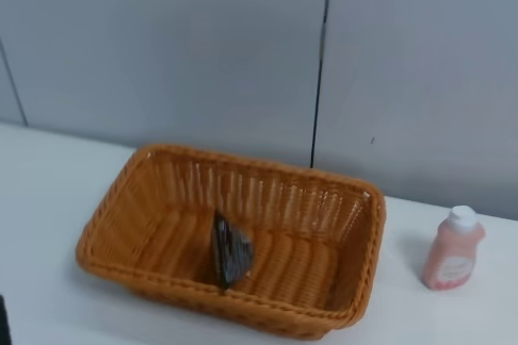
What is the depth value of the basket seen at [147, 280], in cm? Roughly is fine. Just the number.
61
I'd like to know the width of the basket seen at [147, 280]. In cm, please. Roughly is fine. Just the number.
18
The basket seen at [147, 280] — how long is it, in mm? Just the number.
295
